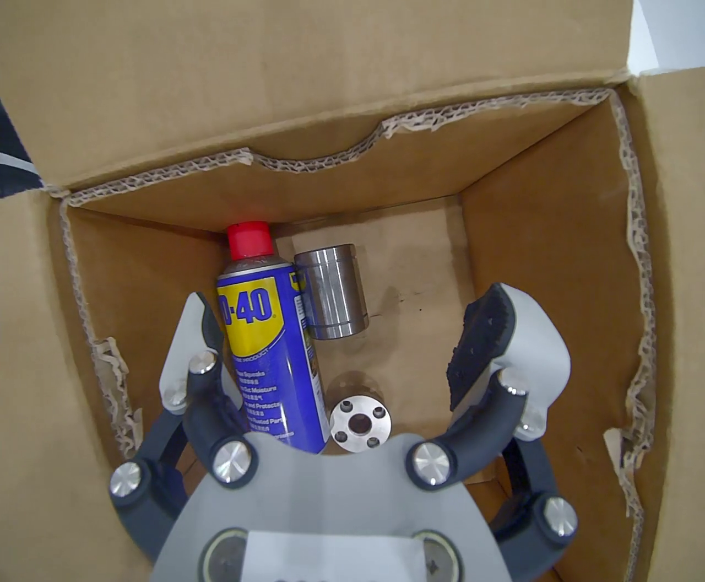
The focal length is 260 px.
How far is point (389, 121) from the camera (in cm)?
9.5
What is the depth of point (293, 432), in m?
0.20
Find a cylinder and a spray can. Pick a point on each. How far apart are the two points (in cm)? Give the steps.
Cylinder: at (329, 273), depth ≈ 19.6 cm
Spray can: at (275, 364), depth ≈ 19.5 cm
Gap across the image ≈ 7.8 cm
Depth gap = 19.6 - 19.5 = 0.1 cm
Distance = √(gap across the image² + depth gap²) = √(7.8² + 0.1²) = 7.8 cm
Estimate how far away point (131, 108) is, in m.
0.09
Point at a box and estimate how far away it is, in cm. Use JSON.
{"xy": [165, 124], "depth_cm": 9.1}
